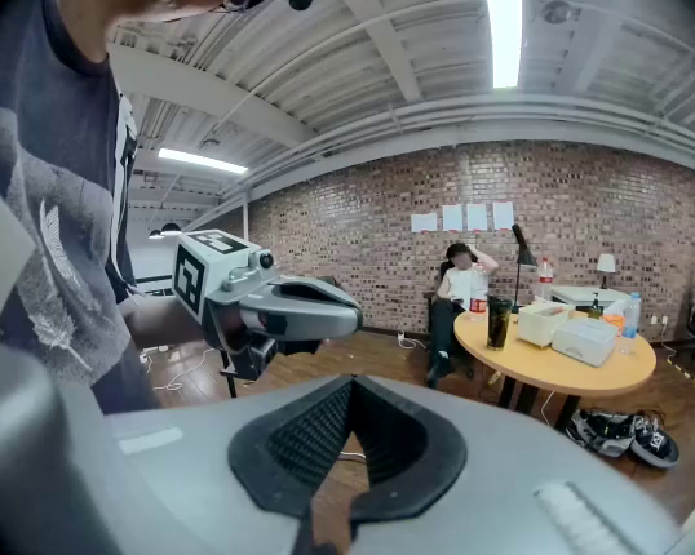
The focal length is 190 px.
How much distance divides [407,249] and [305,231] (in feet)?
5.457

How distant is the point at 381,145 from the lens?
226.3 centimetres

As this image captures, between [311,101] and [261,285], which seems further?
[311,101]

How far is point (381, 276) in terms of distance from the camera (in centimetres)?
249.8

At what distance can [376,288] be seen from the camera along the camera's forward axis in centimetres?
255.3

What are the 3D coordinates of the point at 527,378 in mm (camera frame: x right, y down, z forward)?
(516, 293, 396)

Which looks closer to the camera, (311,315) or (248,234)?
(311,315)

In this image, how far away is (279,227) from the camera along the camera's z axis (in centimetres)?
338.1

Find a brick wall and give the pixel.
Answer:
(560,200)

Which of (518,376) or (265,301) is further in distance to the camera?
(518,376)

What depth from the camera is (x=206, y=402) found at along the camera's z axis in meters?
1.249

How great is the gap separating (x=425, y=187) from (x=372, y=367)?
6.759ft

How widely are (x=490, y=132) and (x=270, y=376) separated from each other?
3.477 meters

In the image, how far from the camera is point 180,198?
11.407 ft

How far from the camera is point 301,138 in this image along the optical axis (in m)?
2.323

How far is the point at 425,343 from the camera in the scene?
2150mm

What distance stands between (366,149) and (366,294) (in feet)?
6.600

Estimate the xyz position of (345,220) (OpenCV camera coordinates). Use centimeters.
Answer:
(-3.0, -80.6, 267.2)
